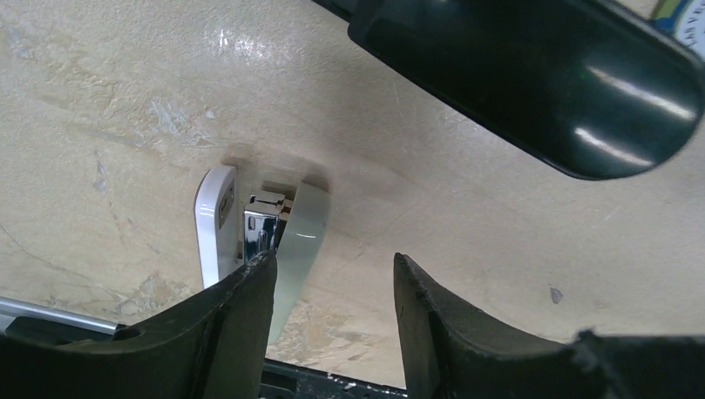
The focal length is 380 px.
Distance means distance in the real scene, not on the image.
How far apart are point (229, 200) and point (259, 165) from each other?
1.9cm

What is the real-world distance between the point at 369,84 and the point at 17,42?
128 mm

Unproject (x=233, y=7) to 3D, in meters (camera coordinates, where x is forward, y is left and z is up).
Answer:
(0.121, 0.039, 0.063)

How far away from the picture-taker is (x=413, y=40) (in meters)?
0.065

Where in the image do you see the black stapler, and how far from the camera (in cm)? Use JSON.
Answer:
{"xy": [537, 65], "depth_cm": 6.1}

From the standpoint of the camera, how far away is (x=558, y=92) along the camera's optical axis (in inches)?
2.47

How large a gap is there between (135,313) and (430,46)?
260 mm

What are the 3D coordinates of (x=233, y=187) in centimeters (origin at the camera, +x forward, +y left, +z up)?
(16.1, 5.1, 0.5)

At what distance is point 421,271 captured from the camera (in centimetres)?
12.1

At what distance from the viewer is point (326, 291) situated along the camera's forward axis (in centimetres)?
21.4

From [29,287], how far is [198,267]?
12.4 centimetres

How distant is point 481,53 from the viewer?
6.3 centimetres

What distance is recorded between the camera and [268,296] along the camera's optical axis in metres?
0.133

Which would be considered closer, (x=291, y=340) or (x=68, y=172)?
(x=68, y=172)

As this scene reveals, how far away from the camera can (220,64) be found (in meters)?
0.134

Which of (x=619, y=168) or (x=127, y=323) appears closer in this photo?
(x=619, y=168)

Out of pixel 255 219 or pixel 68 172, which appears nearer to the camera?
pixel 255 219

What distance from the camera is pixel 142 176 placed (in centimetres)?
17.1
